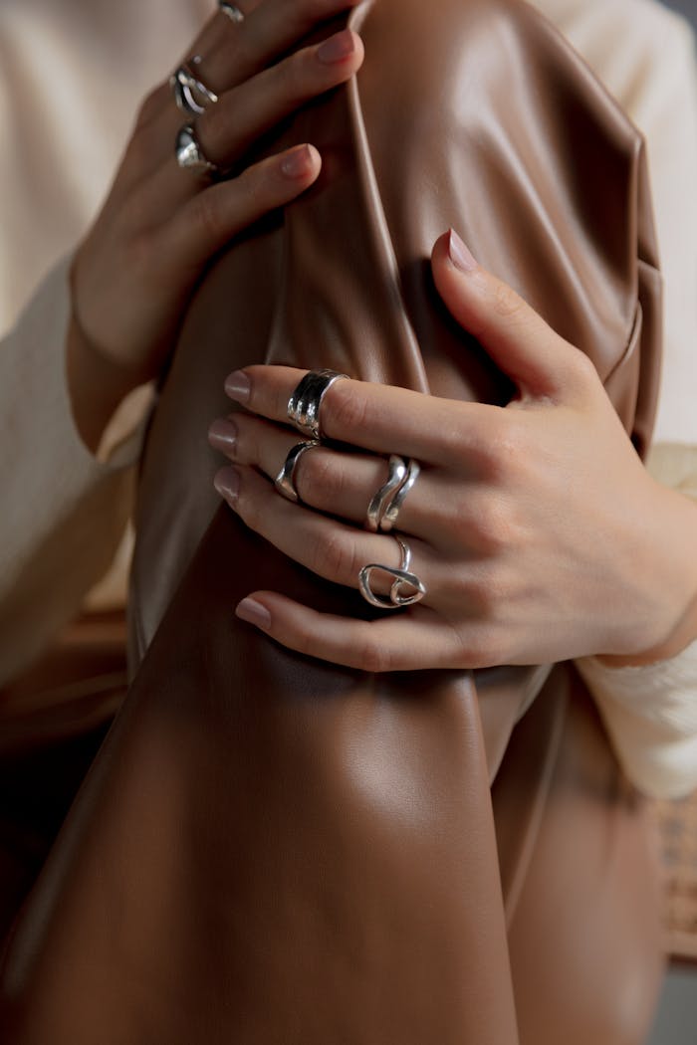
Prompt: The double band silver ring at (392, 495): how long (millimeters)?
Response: 21 millimetres

